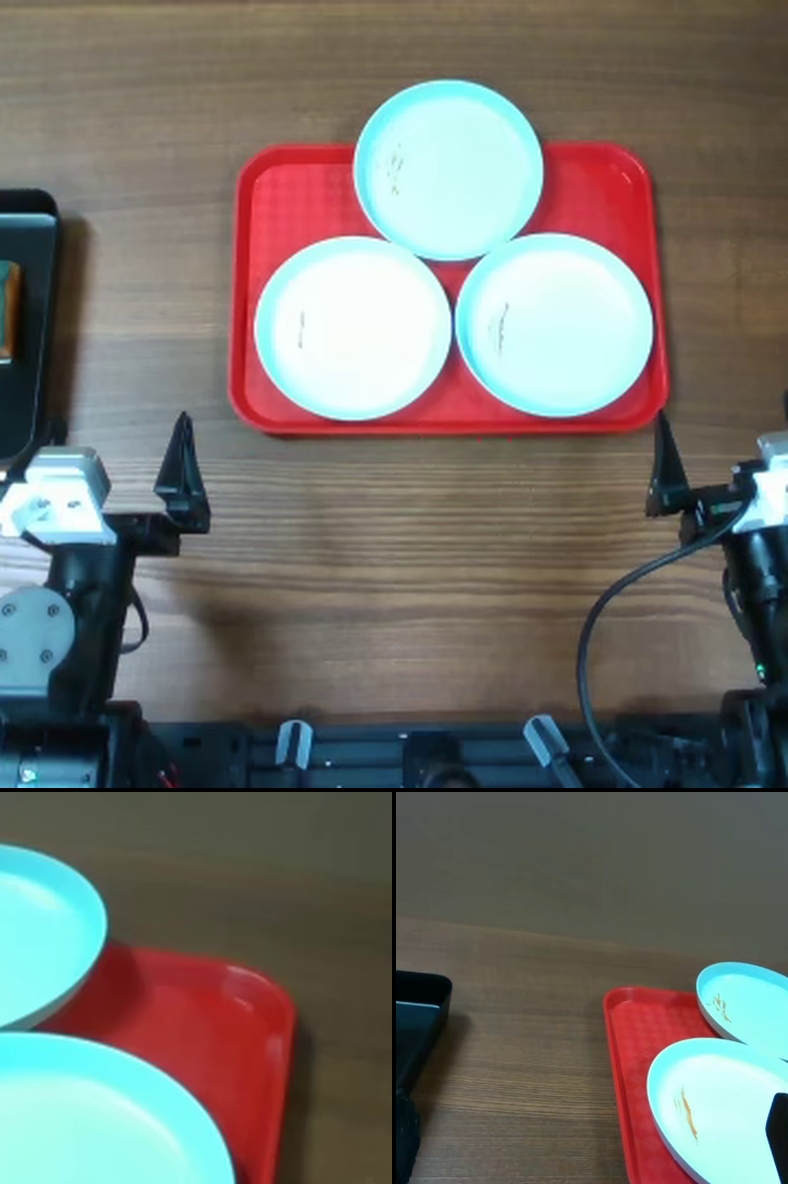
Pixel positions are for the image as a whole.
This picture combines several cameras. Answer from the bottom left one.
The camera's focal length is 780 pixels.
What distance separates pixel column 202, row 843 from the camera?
616 mm
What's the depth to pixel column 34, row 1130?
343 mm
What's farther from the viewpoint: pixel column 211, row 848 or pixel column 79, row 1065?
pixel column 211, row 848
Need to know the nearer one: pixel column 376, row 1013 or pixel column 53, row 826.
pixel column 376, row 1013
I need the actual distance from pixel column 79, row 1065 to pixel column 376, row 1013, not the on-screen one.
177 mm
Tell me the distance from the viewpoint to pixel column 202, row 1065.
391 mm
